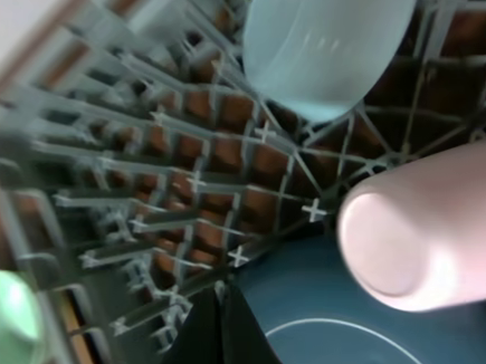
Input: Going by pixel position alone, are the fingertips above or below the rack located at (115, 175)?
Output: below
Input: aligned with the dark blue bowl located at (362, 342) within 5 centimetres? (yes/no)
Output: no
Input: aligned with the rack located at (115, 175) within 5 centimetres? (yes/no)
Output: no
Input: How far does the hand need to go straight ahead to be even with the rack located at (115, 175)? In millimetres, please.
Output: 260 millimetres
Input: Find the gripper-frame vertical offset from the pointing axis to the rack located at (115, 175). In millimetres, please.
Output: down: 72 millimetres
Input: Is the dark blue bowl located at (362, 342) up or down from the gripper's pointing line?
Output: down
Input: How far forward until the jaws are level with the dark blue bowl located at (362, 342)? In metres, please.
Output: 0.057 metres
